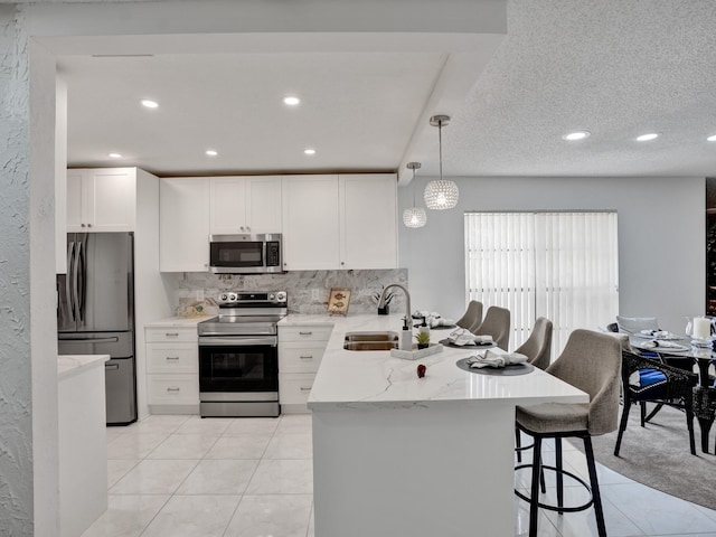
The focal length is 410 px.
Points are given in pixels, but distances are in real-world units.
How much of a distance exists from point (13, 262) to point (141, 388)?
9.16ft

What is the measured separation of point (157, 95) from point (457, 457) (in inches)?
99.1

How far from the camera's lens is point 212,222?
4383 mm

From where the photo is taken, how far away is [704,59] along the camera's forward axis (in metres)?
2.07

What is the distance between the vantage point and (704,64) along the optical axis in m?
2.12

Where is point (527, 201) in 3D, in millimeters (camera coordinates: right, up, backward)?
(1989, 781, -4852)

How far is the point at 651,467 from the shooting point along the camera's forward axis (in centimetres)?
283

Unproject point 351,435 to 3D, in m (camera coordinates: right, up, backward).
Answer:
(-0.02, -0.67, -1.66)

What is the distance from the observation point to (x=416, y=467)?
5.48 feet

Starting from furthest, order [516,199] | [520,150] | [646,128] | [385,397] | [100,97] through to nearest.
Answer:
[516,199] → [520,150] → [646,128] → [100,97] → [385,397]

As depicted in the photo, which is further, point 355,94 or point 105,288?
point 105,288

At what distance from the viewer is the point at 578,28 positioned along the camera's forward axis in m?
1.78

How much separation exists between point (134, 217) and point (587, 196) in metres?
4.94

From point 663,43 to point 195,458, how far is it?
151 inches

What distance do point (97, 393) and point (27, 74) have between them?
167 cm

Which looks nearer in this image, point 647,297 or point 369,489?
point 369,489

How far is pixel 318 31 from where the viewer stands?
1599 millimetres

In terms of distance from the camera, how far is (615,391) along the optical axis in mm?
1969

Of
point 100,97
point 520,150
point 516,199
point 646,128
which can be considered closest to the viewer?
point 100,97

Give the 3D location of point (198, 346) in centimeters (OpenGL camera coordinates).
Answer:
(-155, -76, -403)

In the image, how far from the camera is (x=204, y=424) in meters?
3.85

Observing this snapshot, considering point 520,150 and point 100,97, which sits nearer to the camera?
point 100,97

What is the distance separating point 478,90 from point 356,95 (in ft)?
2.37
